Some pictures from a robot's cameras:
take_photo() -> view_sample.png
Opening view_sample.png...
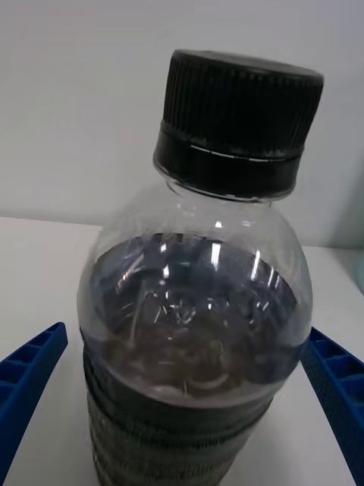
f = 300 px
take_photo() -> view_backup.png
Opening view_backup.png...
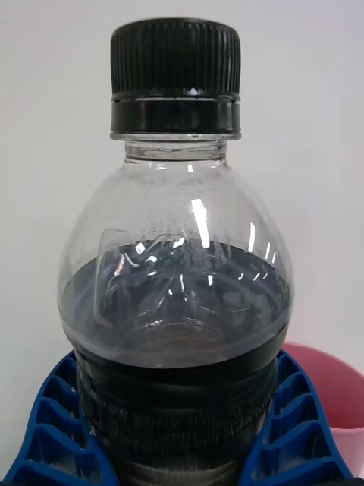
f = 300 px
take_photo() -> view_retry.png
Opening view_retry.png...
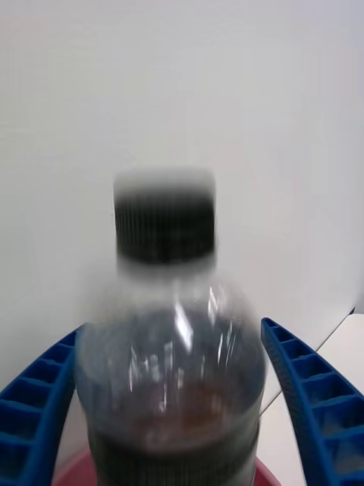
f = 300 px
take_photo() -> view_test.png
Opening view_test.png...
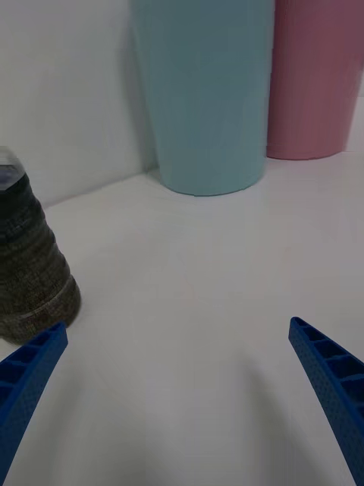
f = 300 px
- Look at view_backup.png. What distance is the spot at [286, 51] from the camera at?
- ~37 cm.
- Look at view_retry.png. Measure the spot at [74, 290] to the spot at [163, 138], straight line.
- ~10 cm.
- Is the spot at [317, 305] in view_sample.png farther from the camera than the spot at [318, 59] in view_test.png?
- Nope.
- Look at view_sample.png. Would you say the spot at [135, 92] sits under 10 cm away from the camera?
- Nope.
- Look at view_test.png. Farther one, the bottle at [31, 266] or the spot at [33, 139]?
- The spot at [33, 139].
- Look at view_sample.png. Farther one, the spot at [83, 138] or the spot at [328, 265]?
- The spot at [328, 265].
